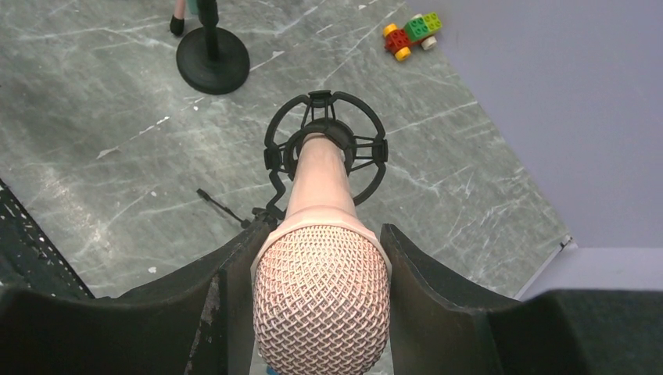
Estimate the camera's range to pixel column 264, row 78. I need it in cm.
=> The depth is 55.7 cm.
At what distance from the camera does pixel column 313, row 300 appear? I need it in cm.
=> It's about 9.2 cm away.
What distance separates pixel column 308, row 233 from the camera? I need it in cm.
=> About 10.7 cm from the camera.
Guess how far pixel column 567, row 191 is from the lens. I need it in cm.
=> Close to 63.5 cm.
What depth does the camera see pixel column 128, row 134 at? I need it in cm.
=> Close to 48.6 cm.
